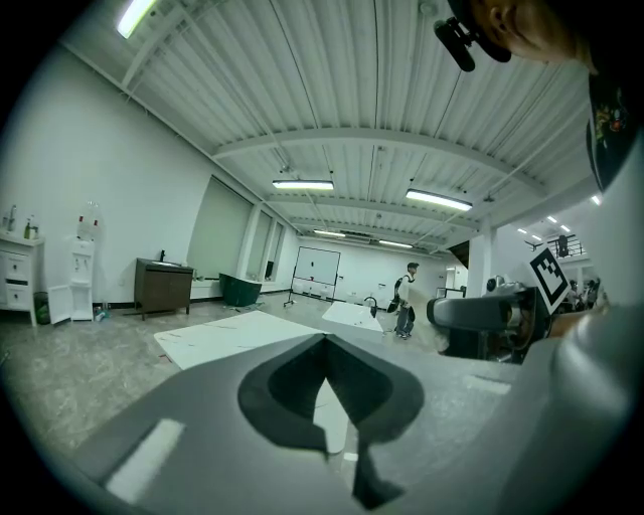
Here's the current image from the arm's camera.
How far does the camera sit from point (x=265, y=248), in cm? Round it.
about 473 centimetres

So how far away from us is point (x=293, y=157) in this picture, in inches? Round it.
about 91 inches

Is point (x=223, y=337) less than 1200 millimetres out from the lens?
yes

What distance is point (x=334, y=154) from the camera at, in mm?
about 2104 millimetres

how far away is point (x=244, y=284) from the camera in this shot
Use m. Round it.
about 3.02 metres

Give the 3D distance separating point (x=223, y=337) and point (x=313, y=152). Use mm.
about 2584 millimetres

